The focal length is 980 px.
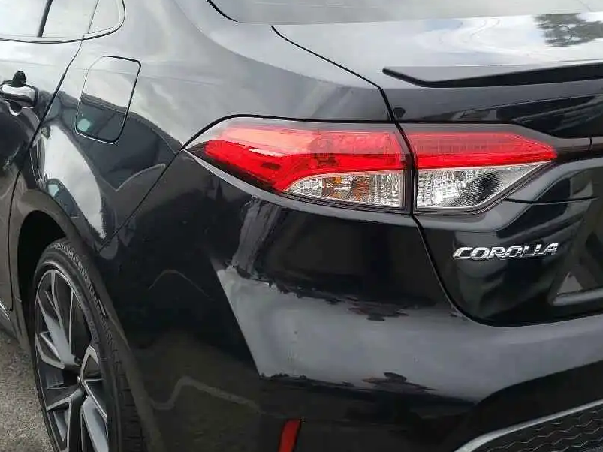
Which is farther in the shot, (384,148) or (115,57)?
(115,57)

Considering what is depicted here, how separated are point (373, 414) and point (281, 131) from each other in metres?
0.55

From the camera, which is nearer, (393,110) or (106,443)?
(393,110)

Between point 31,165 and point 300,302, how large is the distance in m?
1.06

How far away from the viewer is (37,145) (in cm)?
254

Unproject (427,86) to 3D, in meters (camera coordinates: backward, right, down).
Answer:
(-1.78, 0.23, -0.25)

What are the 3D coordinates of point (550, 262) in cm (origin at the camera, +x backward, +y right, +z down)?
(-182, 47, 7)

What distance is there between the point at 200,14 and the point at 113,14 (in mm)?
363

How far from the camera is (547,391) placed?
181 cm

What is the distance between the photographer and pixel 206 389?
195 centimetres

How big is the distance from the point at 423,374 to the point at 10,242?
1474 millimetres

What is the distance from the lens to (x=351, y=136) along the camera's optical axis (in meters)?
1.77

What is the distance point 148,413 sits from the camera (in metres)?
2.16

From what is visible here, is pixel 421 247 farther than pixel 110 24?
No

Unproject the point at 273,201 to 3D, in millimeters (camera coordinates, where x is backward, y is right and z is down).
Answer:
(-1811, -50, -45)

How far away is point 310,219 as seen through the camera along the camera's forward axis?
179 cm

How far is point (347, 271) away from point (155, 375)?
548 millimetres

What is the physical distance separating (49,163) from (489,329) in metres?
1.22

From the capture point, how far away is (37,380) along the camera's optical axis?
9.35ft

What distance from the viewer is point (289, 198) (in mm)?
1801

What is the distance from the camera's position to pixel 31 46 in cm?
276
